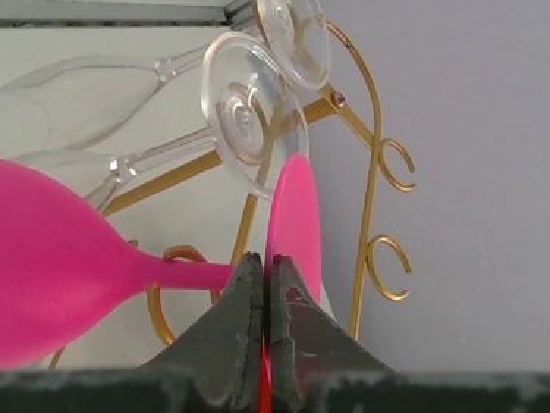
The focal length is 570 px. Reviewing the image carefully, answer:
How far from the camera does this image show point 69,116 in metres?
0.583

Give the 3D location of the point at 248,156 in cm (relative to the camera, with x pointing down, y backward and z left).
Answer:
(-2.0, -23.1, 1.1)

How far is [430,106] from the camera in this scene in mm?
802

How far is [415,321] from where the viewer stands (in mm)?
903

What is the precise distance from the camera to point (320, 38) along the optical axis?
0.302 m

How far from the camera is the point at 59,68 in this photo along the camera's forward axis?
0.584 meters

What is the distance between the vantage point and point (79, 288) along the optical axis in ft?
0.475

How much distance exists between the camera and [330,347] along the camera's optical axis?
8.5 centimetres

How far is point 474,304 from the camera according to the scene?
85.1 cm

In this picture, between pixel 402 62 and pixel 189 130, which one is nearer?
pixel 189 130

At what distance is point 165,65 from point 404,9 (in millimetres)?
337

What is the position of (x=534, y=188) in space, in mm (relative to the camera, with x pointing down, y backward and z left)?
(-24, -765, -350)

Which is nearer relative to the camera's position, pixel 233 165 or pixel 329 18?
pixel 233 165

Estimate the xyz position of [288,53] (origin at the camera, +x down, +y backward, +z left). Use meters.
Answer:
(-0.074, -0.275, -0.006)

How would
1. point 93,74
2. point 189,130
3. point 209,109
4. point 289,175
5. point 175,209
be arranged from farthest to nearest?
point 189,130 → point 175,209 → point 93,74 → point 209,109 → point 289,175

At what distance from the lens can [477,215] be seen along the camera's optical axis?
0.812 metres

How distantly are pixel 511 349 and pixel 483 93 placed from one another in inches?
14.83

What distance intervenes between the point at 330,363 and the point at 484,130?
761mm

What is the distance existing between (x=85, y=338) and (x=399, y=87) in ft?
1.772

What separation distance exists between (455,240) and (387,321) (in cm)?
18.2

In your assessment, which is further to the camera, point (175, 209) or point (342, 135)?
point (342, 135)

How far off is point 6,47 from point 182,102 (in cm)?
24.1

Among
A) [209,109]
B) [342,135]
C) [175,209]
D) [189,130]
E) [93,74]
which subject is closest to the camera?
[209,109]
